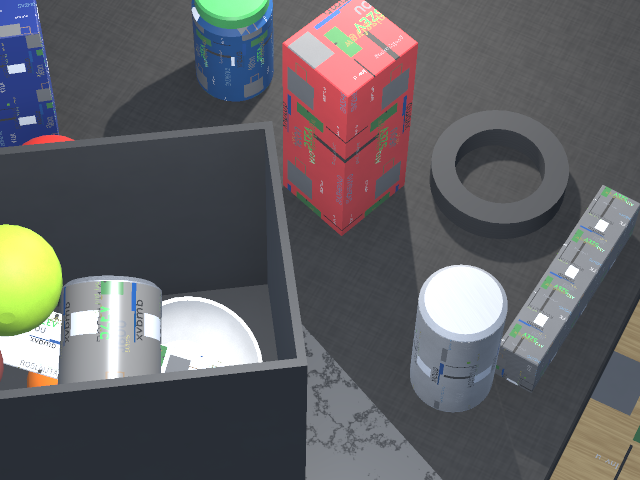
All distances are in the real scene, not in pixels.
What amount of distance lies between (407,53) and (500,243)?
21.5 centimetres

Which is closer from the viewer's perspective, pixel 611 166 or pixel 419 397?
pixel 419 397

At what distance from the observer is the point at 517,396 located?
141.5 cm

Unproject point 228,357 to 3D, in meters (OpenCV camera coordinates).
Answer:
(-0.071, 0.091, 1.386)

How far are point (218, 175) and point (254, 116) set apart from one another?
0.245 meters

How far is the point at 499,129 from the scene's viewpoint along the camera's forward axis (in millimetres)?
1524

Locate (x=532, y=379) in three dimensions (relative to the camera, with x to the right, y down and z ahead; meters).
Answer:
(0.166, 0.109, 1.398)

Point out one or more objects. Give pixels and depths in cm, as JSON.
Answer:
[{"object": "can", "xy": [457, 337], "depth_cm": 130.5}]

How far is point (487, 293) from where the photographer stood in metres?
1.323

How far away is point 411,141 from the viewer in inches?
60.84

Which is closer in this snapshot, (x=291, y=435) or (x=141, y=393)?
(x=141, y=393)

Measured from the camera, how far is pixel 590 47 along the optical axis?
5.260ft

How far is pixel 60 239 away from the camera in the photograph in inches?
53.75

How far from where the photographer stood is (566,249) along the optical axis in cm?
143.4

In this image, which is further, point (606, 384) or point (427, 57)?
point (606, 384)

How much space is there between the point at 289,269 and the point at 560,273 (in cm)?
29.6

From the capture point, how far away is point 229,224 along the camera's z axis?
137.9cm

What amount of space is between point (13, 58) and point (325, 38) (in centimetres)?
25.0
